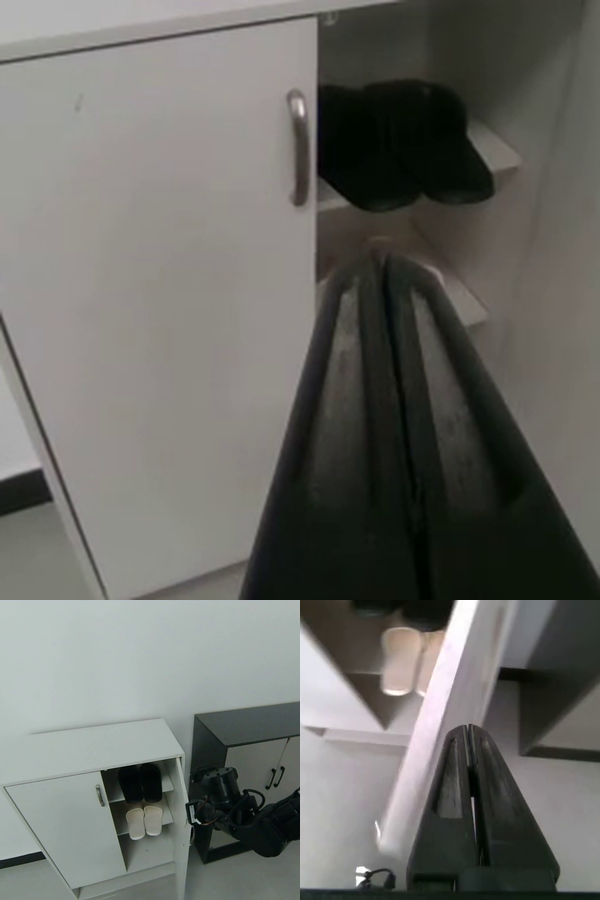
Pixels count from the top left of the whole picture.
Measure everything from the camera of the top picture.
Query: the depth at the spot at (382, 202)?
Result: 0.690 metres.
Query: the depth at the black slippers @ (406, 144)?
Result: 0.756 metres.
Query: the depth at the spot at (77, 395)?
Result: 0.633 metres.
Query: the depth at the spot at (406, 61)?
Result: 0.916 metres.
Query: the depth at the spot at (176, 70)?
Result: 0.497 metres.
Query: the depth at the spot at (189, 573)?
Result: 0.876 metres.
